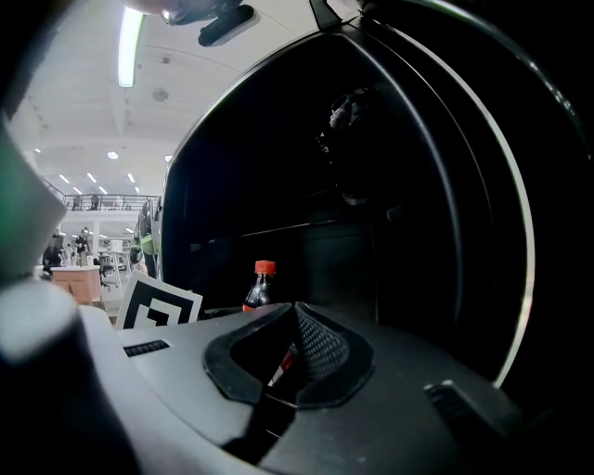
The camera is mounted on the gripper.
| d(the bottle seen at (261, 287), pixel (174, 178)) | 25.5 cm. |
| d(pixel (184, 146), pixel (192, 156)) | 2.3 cm. |
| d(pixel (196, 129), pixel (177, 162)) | 8.3 cm. |
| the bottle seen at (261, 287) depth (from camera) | 18.2 cm. |
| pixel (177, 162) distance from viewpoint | 18.3 cm. |
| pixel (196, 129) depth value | 14.0 cm. |
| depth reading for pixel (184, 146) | 16.0 cm. |
